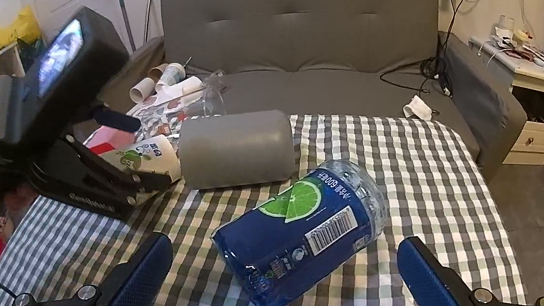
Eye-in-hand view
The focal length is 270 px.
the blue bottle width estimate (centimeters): 6.0
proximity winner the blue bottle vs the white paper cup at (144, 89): blue bottle
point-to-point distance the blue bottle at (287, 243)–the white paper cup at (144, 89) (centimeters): 101.1
